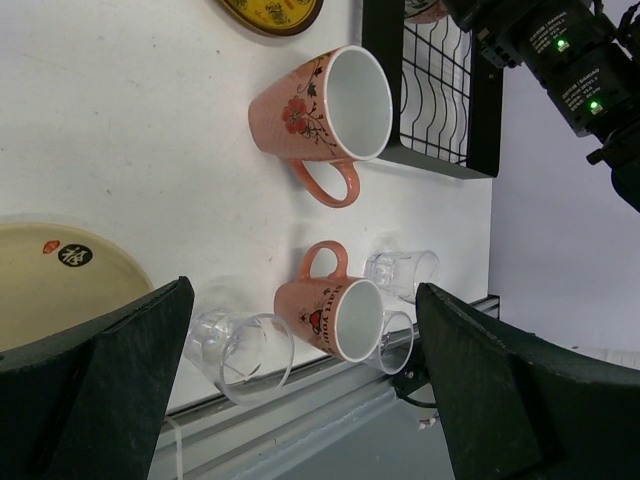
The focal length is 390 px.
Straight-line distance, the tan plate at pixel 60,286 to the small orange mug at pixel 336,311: 0.186 m.
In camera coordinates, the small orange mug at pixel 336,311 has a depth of 0.302 m.
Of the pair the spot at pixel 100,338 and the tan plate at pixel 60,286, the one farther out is the tan plate at pixel 60,286.
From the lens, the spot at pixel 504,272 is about 0.791 m away.
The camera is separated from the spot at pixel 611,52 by 0.295 m.
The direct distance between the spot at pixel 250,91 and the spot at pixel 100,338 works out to 0.291 m.
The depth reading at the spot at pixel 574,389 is 0.057 m.
